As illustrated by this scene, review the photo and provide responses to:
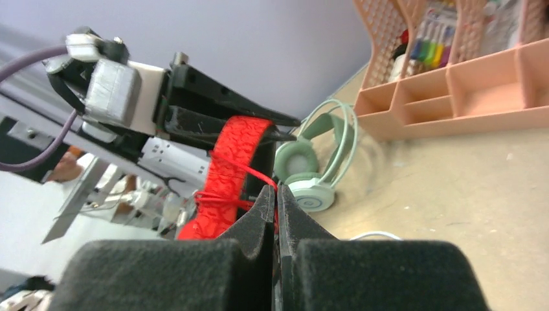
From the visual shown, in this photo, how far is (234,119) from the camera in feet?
0.841

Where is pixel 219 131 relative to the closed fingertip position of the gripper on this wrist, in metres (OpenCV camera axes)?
(-0.055, -0.042, 0.114)

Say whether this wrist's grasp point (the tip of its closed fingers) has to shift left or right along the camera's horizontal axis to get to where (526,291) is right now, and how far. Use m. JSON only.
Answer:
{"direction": "right", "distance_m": 0.266}

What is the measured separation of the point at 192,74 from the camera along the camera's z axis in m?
0.246

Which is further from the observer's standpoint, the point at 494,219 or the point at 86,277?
the point at 494,219

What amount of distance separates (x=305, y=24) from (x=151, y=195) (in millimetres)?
841

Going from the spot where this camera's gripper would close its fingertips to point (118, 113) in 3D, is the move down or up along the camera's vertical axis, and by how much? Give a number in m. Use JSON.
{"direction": "up", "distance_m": 0.048}

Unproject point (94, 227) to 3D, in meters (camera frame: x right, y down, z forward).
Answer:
(-1.723, 0.627, 2.582)

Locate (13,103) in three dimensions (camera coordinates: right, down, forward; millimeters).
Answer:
(-666, -140, 694)

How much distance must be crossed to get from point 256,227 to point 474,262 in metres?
0.373

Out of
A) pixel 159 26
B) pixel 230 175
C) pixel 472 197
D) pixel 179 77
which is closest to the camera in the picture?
pixel 230 175

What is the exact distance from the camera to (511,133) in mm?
384

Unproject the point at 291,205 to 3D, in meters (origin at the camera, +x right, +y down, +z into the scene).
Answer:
(0.004, 0.018, 0.110)

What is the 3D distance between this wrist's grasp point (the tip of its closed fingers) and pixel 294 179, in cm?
39.0

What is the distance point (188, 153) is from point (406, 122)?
435mm

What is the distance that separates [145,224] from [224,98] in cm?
205.5

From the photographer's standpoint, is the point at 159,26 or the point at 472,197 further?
the point at 159,26

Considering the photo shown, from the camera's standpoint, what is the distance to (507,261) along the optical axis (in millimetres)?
321

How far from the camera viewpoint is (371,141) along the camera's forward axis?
0.577 meters

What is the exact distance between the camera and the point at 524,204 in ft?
1.099

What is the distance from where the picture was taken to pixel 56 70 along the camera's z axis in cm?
23.5

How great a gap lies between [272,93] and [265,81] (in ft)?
0.141

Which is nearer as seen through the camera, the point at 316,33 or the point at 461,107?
the point at 461,107

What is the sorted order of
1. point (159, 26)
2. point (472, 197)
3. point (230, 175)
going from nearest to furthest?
point (230, 175) < point (472, 197) < point (159, 26)

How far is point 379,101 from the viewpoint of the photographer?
1.753 feet

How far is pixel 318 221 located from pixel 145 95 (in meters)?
0.433

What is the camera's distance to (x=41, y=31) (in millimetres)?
652
